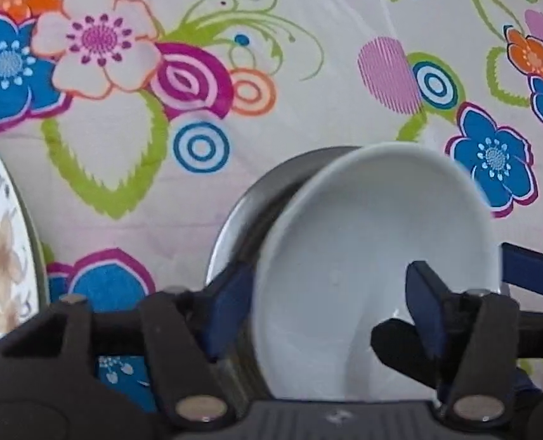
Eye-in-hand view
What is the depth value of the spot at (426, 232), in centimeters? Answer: 18.1 centimeters or so.
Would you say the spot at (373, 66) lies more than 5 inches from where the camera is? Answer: Yes
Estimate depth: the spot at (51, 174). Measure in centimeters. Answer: Maybe 19.9 centimeters.
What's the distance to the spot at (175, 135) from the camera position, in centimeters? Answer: Around 22.8 centimeters.
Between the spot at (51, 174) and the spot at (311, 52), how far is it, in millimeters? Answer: Roughly 169 millimeters in a straight line.
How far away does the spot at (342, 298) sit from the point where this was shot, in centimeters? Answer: The depth is 17.7 centimeters.
